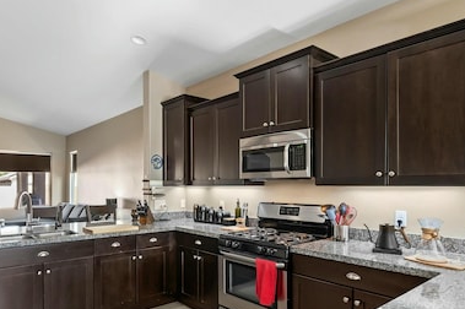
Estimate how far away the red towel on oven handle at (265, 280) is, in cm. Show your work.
Edges: (266, 259), (267, 307)
Real span ≈ 38.1 cm
Apparent span = sqrt((267 - 266)^2 + (307 - 259)^2) = 48 px
Focal length ≈ 330 px
Distance = focal length * real span / apparent span = 330 * 38.1 / 48 = 261.9 cm
